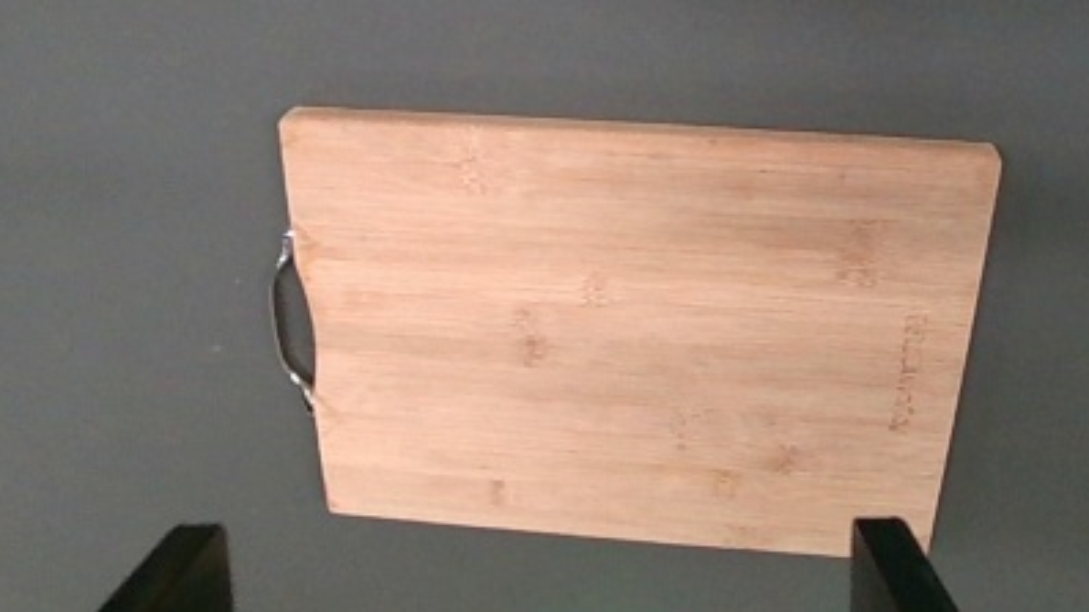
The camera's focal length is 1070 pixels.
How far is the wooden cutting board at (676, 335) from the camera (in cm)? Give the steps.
Real size ≈ 32.0 cm
Edge pixels: (314, 314), (963, 352)
Size in pixels = √((963 − 314)² + (352 − 314)²) = 650 px
Distance = focal length × real size ÷ size in pixels = 1070 × 32.0 ÷ 650 = 52.7 cm
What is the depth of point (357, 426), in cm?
56.5
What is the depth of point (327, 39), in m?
0.488
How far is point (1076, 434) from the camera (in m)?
0.538
